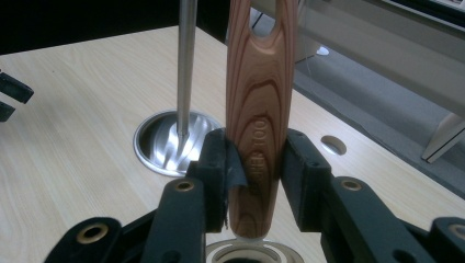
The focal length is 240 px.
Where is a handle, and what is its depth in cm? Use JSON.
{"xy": [260, 56], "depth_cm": 8.1}
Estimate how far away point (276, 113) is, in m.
0.088
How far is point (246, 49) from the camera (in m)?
0.081
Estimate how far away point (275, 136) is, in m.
0.092
